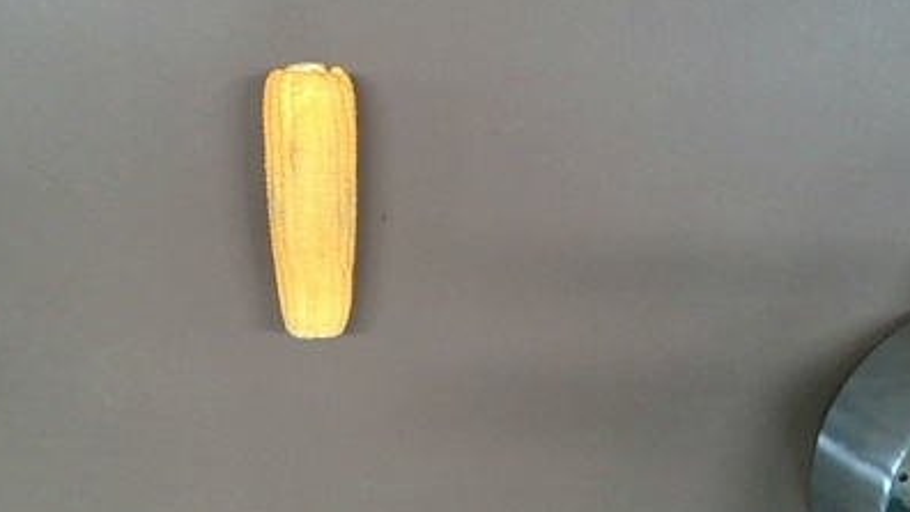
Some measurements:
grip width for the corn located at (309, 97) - 5 centimetres.
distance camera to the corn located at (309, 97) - 47 centimetres.
